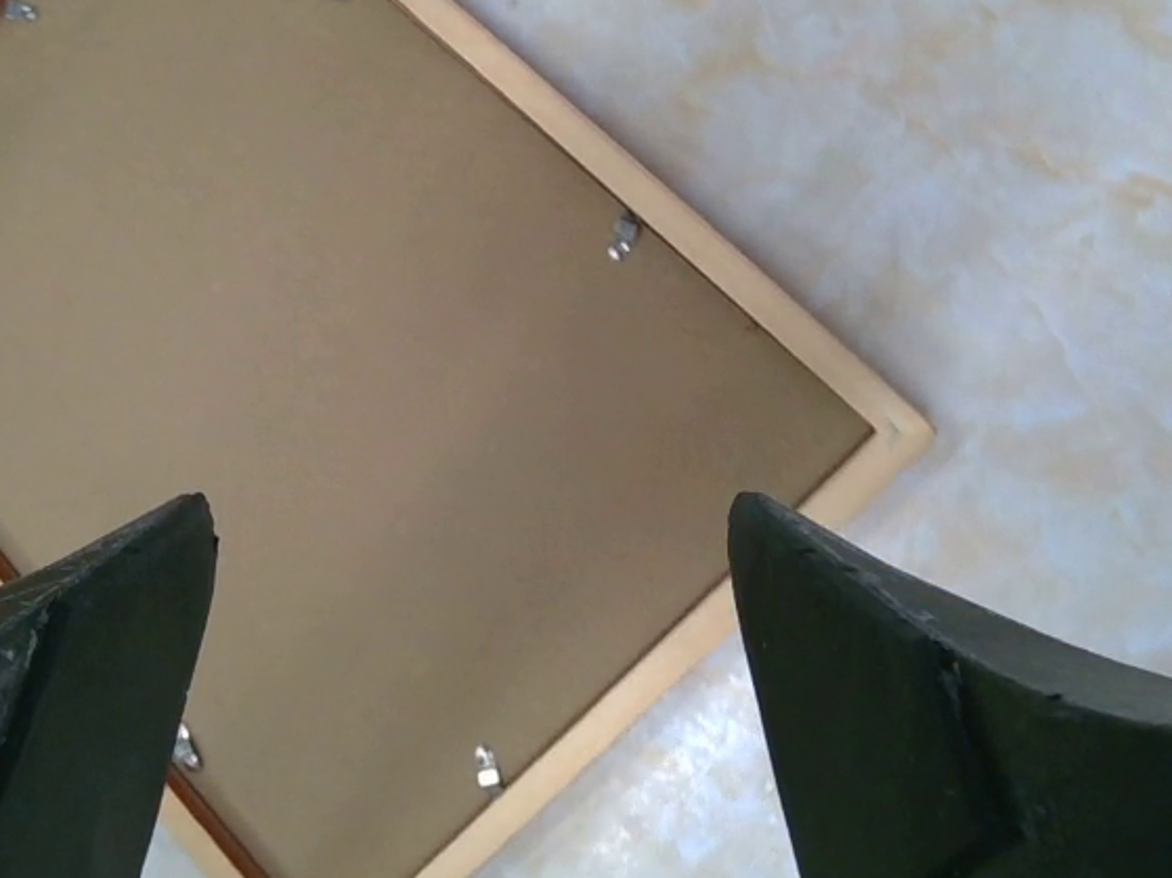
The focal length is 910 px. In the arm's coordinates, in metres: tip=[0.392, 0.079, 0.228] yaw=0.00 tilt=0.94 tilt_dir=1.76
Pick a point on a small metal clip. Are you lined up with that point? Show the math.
Small metal clip: at (625, 233)
Spot straight below the gripper: (609, 469)
Error right in the image ≈ 0.007 m
Error up in the image ≈ 0.090 m
Image right, in the arm's axes = (cos(yaw), sin(yaw)) = (cos(0.00), sin(0.00)) = (1.000, 0.000)
Image up, in the arm's axes = (-sin(yaw), cos(yaw)) = (0.000, 1.000)
Move = error right × image right + error up × image up = 0.007 × (1.000, 0.000) + 0.090 × (0.000, 1.000) = (0.007, 0.090) m
New position = tip + move = (0.392, 0.079) + (0.007, 0.090) = (0.399, 0.169) m
Distance to move = √(0.007² + 0.090²) = 0.090 m
Lined up (within 0.02 m)? 0.090 ≥ 0.02, so no
